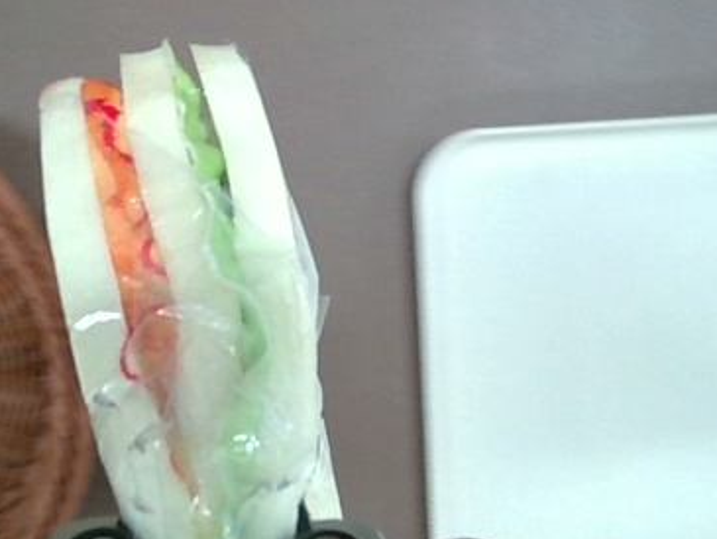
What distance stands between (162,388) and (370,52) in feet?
0.974

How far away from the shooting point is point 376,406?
1.361 feet

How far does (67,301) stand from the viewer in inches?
5.36

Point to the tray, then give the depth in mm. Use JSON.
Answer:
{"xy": [670, 347], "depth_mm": 417}

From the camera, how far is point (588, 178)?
40.3cm

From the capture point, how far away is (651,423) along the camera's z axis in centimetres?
42.2

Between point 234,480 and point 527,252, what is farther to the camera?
point 527,252

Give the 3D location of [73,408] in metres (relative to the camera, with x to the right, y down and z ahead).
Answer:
(-0.136, 0.066, 0.355)

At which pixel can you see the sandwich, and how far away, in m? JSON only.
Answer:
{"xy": [183, 388], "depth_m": 0.128}

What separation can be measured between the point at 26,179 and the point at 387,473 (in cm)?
25.0

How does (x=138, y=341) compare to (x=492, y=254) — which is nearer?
(x=138, y=341)

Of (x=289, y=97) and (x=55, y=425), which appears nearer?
(x=55, y=425)

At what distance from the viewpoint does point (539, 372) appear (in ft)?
1.359

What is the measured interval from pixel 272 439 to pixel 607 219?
319 millimetres

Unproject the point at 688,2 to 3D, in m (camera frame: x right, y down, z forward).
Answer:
(0.166, -0.135, 0.397)

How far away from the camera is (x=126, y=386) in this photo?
0.129 m

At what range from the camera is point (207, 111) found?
161mm

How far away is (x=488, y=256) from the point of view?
40.4cm

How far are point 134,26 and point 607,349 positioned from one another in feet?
0.982
